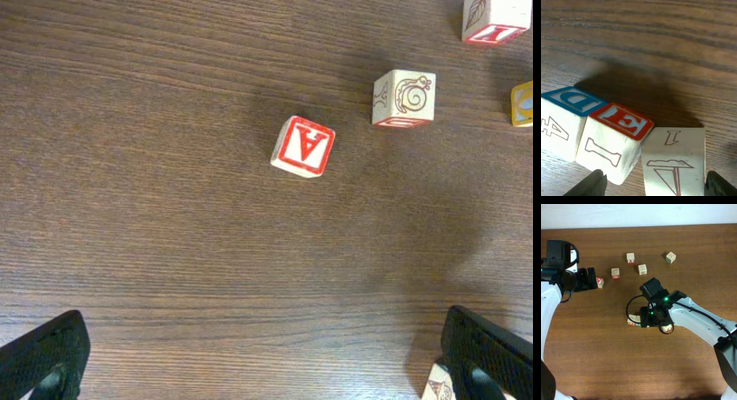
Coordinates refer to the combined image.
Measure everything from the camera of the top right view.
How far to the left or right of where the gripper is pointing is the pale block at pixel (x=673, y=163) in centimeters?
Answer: Right by 1.0 cm
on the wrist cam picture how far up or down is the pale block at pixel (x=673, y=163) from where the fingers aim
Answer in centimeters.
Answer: Up by 0.7 cm
